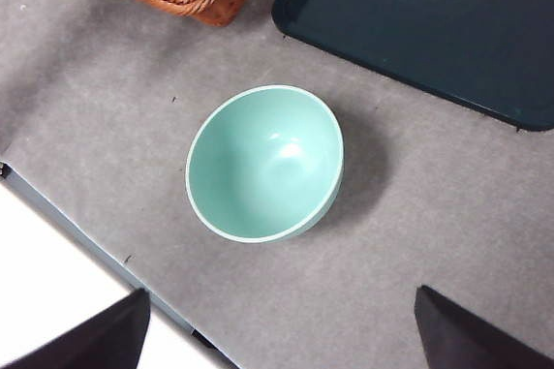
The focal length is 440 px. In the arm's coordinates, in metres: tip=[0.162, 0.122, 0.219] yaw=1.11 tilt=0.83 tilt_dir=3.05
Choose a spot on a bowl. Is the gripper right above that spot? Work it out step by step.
Bowl: pixel (264, 163)
Going straight down, the gripper lands at: (389, 346)
Offset right in the image ≈ -0.089 m
Offset up in the image ≈ 0.145 m
Image right, in the arm's axes = (cos(yaw), sin(yaw)) = (cos(1.11), sin(1.11)) = (0.445, 0.896)
Image up, in the arm's axes = (-sin(yaw), cos(yaw)) = (-0.896, 0.445)
Move = offset right * image right + offset up * image up = -0.089 * (0.445, 0.896) + 0.145 * (-0.896, 0.445) = (-0.170, -0.015) m
Target = tip + move = (0.162, 0.122) + (-0.170, -0.015) = (-0.008, 0.107) m
Distance to move = sqrt((-0.170)^2 + (-0.015)^2) = 0.171 m
Lined up (within 0.02 m)? 0.171 >= 0.02, so no
